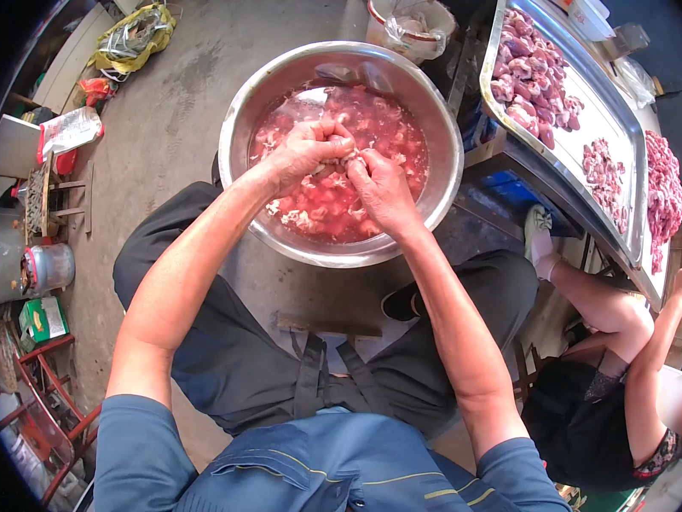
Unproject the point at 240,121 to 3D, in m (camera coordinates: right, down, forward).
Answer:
(-0.162, -0.213, 0.355)

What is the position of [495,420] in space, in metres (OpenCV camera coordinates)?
(0.165, 0.179, 0.206)

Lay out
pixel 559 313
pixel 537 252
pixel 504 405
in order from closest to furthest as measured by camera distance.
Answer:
1. pixel 504 405
2. pixel 537 252
3. pixel 559 313

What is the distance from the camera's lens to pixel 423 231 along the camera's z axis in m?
0.289

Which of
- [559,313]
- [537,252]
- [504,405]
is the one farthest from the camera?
[559,313]

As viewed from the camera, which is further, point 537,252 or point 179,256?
point 537,252

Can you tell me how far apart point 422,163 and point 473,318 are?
0.292m

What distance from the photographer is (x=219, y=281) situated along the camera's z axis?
0.348 meters

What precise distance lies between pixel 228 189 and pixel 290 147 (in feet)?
0.270

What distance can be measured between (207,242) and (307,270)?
48.4 centimetres

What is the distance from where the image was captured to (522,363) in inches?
29.17

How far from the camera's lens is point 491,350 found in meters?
0.260

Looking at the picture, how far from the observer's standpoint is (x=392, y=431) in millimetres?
261

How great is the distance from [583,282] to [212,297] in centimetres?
79.5

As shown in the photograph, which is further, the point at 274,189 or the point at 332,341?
the point at 332,341

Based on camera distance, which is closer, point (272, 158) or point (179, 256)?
point (179, 256)

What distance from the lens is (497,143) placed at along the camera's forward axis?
0.811 feet

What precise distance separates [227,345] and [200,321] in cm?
4.9

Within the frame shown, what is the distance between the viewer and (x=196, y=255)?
237mm

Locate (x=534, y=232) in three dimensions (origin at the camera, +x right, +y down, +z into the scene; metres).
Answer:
(0.550, -0.071, 0.598)

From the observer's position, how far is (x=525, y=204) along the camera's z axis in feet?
2.256

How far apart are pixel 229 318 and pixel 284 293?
396 mm

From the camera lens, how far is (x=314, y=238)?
0.427m
